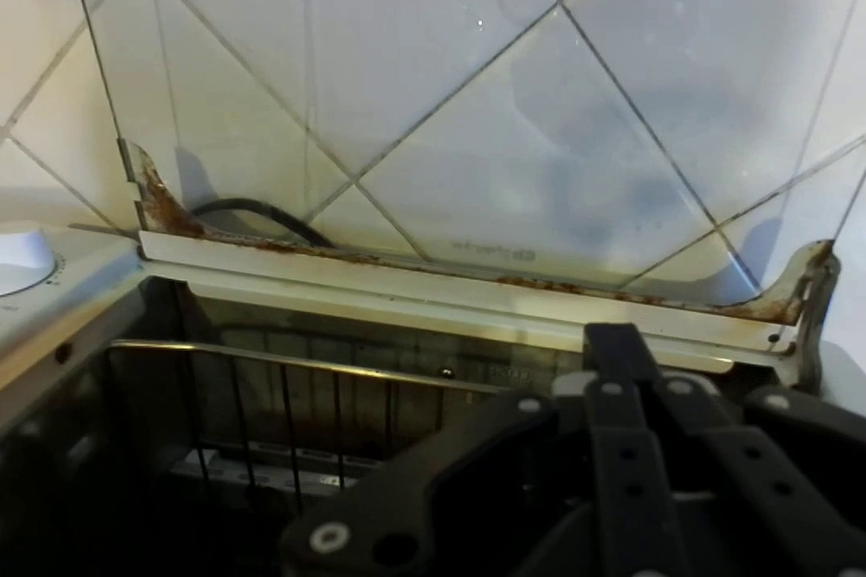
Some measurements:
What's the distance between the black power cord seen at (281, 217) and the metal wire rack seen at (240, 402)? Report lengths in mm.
82 millimeters
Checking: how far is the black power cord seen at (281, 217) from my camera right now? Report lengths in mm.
262 millimeters
